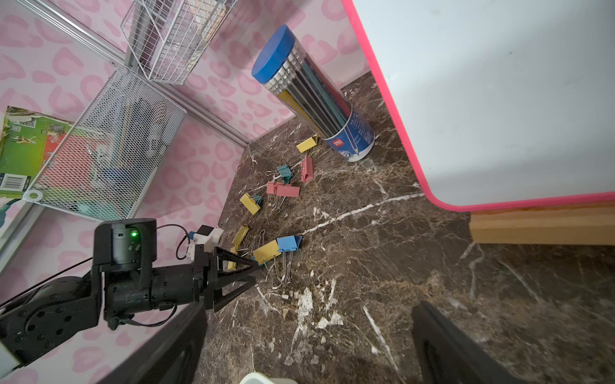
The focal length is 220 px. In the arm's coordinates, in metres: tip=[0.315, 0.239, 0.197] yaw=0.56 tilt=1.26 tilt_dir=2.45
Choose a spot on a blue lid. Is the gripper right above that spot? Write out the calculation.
Blue lid: pixel (274, 53)
Going straight down, the gripper lands at: (446, 347)
Error right in the image: about -0.021 m
Error up in the image: about 0.242 m
Image right, in the arm's axes = (cos(yaw), sin(yaw)) = (cos(0.56), sin(0.56)) = (0.847, 0.531)
Image up, in the arm's axes = (-sin(yaw), cos(yaw)) = (-0.531, 0.847)
Move = error right * image right + error up * image up = -0.021 * (0.847, 0.531) + 0.242 * (-0.531, 0.847) = (-0.146, 0.194) m
Goal = tip + move = (0.315, 0.239) + (-0.146, 0.194) = (0.169, 0.433) m
Length of the move = sqrt((-0.146)^2 + 0.194^2) = 0.243 m
Lined up (within 0.02 m)? 0.243 >= 0.02, so no
